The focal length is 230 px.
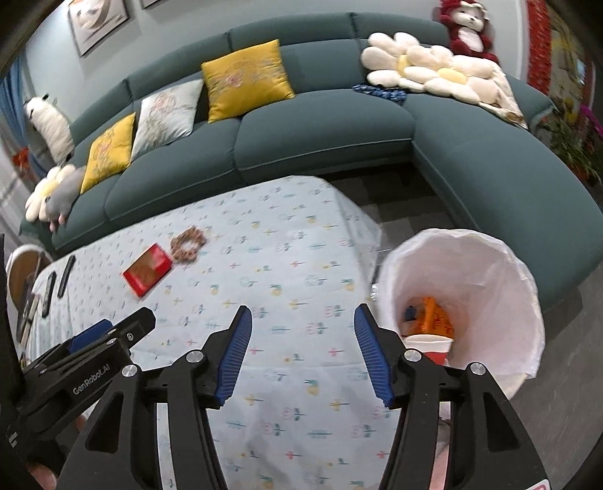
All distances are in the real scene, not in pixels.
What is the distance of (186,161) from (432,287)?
2.960ft

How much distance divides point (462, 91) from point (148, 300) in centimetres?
139.9

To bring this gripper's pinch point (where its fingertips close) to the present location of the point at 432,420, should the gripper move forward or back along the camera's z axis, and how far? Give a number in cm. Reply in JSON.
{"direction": "back", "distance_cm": 8.3}

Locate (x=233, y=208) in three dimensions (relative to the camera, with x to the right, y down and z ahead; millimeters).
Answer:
(-136, -88, 439)

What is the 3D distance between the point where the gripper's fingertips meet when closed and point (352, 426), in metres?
0.168

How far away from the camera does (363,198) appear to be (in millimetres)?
1034

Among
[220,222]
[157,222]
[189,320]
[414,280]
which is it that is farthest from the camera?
[157,222]

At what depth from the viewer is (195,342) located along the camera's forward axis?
0.930ft

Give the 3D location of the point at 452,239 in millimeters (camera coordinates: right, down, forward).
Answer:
(218, -20, 290)

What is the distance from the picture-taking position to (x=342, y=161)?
0.823m

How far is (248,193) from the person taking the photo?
1.513 ft

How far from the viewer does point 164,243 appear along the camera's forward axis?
1.381 feet

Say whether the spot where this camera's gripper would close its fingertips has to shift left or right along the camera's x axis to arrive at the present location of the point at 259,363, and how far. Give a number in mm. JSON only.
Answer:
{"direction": "left", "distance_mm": 53}

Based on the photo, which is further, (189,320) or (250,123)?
(250,123)

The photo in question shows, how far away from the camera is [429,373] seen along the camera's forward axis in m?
0.065

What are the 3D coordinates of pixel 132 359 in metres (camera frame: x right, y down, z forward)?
(-0.273, 0.170, 0.273)

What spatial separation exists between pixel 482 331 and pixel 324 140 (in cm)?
73.6

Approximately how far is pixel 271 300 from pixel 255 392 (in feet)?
0.406

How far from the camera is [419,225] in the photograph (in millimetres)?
896

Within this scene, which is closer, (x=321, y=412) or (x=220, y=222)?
(x=321, y=412)

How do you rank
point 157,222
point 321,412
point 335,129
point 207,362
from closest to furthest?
point 207,362 → point 321,412 → point 157,222 → point 335,129

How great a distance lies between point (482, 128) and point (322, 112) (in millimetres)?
623

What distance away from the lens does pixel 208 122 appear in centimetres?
97.2

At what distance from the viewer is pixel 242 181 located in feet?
2.766

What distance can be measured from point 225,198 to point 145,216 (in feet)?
2.119

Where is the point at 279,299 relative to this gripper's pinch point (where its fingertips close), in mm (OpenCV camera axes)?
(-33, 25, 176)
